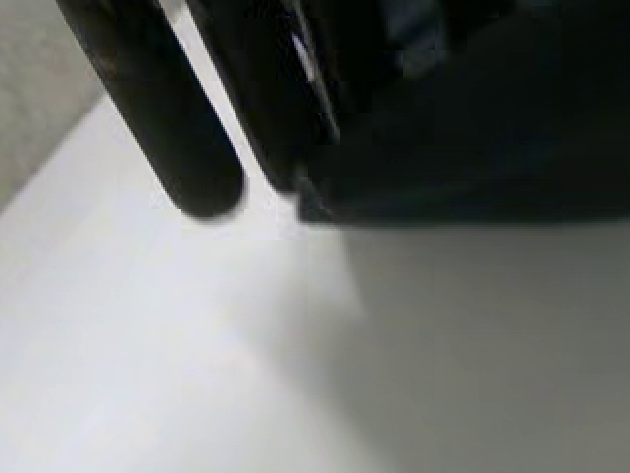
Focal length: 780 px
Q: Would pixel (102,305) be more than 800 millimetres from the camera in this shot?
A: No.
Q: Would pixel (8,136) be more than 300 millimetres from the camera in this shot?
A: Yes.
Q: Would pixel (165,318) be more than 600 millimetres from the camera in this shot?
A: No.
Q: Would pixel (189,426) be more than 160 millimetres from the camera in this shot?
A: Yes.
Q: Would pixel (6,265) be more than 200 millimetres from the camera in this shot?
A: Yes.
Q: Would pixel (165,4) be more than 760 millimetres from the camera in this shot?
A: No.
